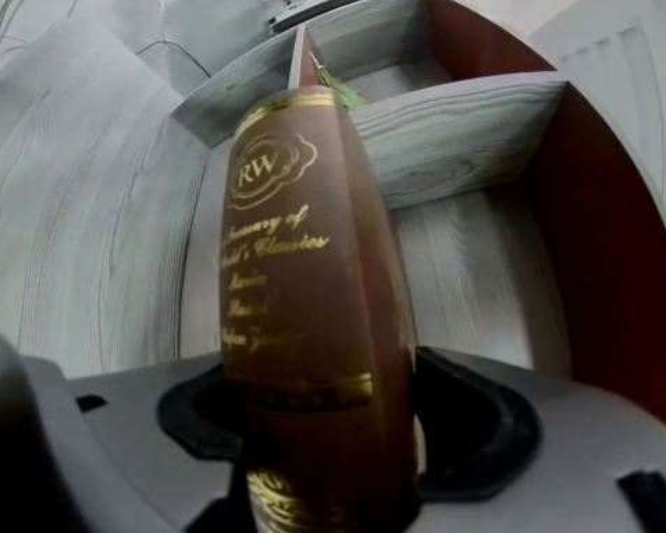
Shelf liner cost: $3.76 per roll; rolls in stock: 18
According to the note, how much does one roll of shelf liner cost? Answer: One roll of shelf liner costs $3.76.
Given point x=428, y=173 and point x=409, y=253, return the one farther from the camera. Answer: Probably point x=409, y=253.
Check: the book located at x=305, y=288 nearer than 4.9 cm to camera? Return a boolean. Answer: false
From where this photo was taken, how far away is point x=513, y=206? Answer: Point x=513, y=206 sits about 17.9 cm away.
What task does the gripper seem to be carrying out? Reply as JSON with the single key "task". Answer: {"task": "moving a book at a shelf unit"}
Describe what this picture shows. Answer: A gripper holds a brown book with gold lettering on its spine, in front of a wood-grain shelf unit with reddish-brown curved sides.
If I'm looking through this camera, how far away is point x=522, y=279? Answer: 16.5 cm, roughly.
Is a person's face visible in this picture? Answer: No, there isn't one.
